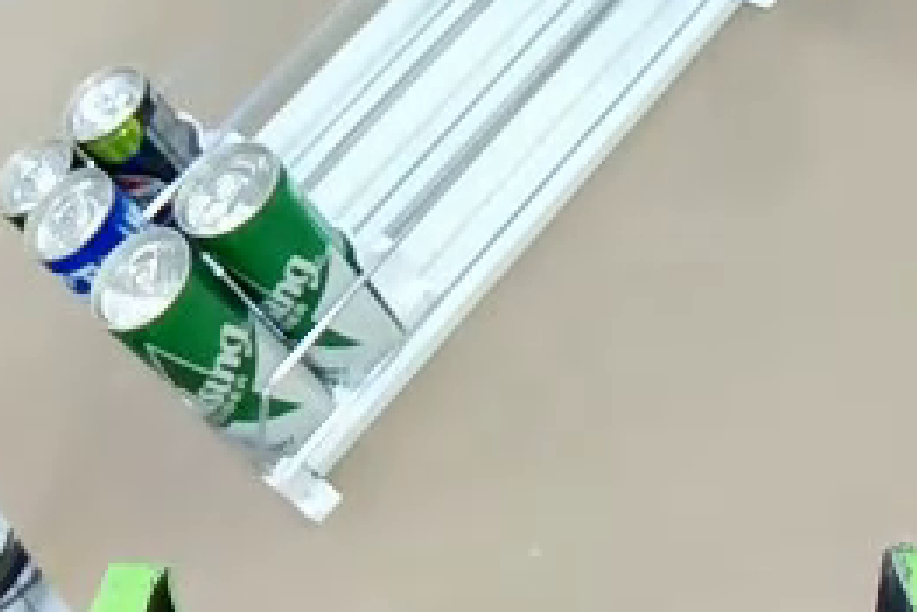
The can rack seen at [491, 64] is fixed in place; which horizontal direction should the green can seen at [155, 292] be shifted to reach it? right
From the green can seen at [155, 292], which vertical direction in the image leads to the can rack seen at [491, 64]? Say up or down. up
Is the green can seen at [155, 292] narrower than 10 cm or not? yep
